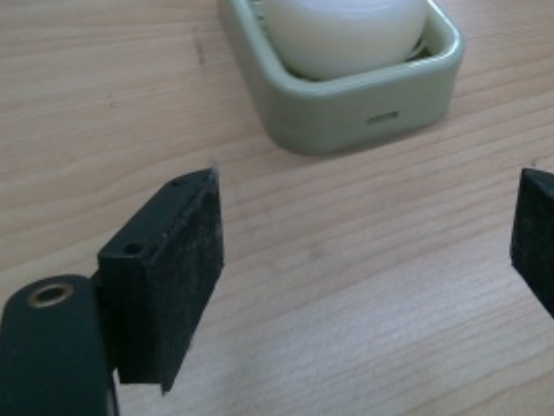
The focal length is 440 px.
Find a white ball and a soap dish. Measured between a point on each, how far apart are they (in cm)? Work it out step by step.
White ball: pixel (345, 5), depth ≈ 15.6 cm
Soap dish: pixel (333, 116), depth ≈ 16.4 cm
Difference in the image plane ≈ 3.9 cm
Depth difference = 16.4 − 15.6 = 0.8 cm
Straight-line distance = √(difference in the image plane² + depth difference²) = √(3.9² + 0.8²) = 4.0 cm
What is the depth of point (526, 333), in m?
0.140
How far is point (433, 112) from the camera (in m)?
0.185
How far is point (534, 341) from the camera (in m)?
0.138
